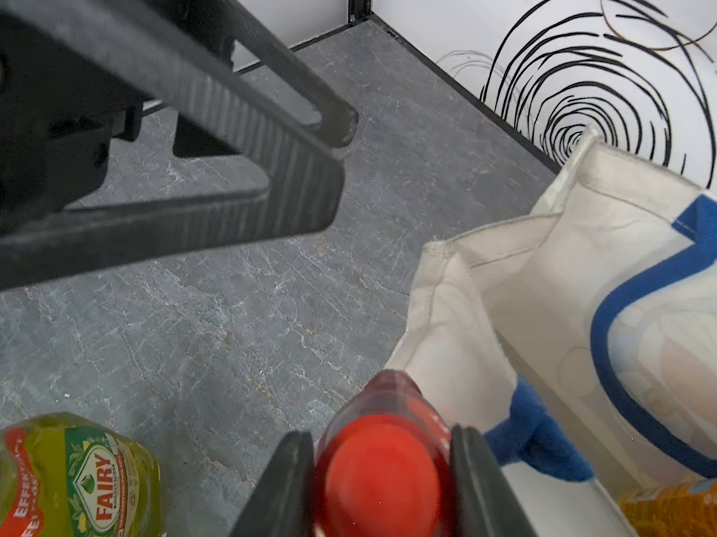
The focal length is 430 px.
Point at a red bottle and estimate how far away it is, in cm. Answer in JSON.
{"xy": [385, 518], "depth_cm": 7.5}
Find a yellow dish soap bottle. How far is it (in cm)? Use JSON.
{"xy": [35, 507], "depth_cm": 20.2}
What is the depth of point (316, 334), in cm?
41.6
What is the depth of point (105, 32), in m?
0.071
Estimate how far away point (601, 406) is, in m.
0.358
